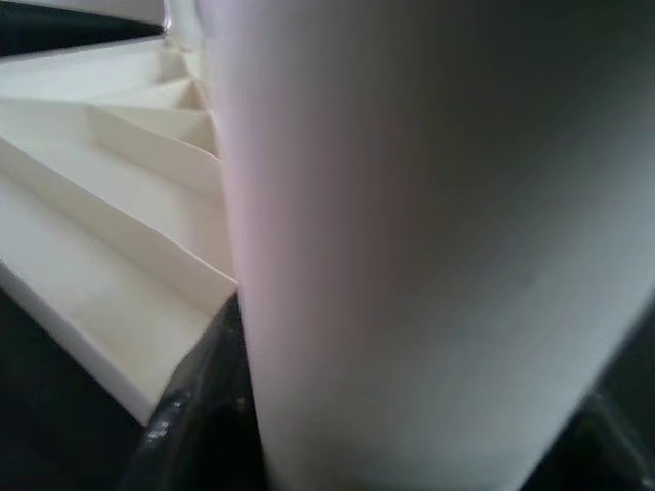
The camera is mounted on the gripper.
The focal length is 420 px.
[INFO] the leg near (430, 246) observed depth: 4.7 centimetres.
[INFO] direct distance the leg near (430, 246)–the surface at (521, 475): 4.3 centimetres.
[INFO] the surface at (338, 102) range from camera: 4.6 centimetres.
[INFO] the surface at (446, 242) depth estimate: 4.6 centimetres.
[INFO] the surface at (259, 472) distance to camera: 6.3 centimetres.
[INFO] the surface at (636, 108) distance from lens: 4.3 centimetres.
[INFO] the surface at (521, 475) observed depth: 6.3 centimetres.
